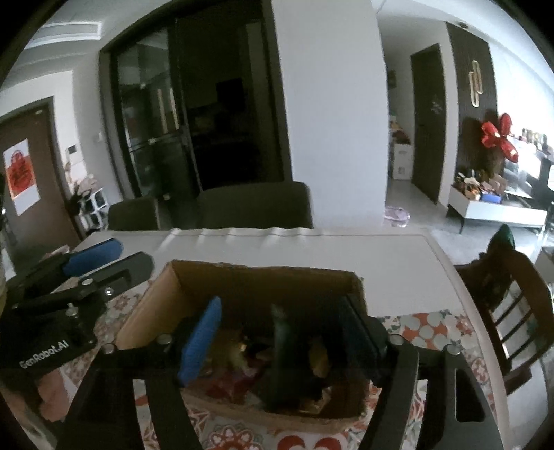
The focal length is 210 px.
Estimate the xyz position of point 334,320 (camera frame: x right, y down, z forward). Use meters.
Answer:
(0.066, 0.100, 0.242)

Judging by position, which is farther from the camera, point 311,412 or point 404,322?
point 404,322

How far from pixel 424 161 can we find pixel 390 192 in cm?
71.5

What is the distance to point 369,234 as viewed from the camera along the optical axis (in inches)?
20.40

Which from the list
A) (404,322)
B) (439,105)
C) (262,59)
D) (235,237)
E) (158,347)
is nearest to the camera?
(158,347)

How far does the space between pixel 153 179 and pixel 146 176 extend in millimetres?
94

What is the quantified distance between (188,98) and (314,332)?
1.598 meters

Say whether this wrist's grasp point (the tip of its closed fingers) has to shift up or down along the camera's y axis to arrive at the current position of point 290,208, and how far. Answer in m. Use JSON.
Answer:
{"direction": "up", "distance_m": 0.123}

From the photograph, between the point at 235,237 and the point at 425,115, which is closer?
the point at 235,237

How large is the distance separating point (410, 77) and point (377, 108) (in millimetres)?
2426

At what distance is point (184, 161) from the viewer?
1419mm

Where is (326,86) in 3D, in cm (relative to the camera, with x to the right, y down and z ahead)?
(25.3, -83.6, 94.1)

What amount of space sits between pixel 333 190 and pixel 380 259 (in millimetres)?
924

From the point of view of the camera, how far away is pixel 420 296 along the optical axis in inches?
12.94

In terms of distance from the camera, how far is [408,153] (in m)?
2.665

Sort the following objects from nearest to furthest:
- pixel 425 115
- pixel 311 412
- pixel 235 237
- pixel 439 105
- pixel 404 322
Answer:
pixel 311 412, pixel 404 322, pixel 235 237, pixel 439 105, pixel 425 115

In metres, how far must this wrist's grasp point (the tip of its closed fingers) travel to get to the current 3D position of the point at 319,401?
0.167

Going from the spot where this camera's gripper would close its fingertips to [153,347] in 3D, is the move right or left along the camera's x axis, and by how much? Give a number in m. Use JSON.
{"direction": "left", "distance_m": 0.053}

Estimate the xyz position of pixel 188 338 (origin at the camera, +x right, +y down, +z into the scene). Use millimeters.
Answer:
(-39, 42, 77)

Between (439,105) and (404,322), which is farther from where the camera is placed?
(439,105)

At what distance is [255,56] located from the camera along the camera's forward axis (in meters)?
0.992

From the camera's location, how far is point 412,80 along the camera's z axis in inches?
80.09

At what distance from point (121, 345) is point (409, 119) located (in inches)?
147.69

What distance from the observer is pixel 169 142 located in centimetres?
135.1

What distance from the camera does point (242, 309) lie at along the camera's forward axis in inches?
10.49

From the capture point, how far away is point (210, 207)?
64.3 centimetres

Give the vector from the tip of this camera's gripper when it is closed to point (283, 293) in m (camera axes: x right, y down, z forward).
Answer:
(0.003, 0.026, 0.105)
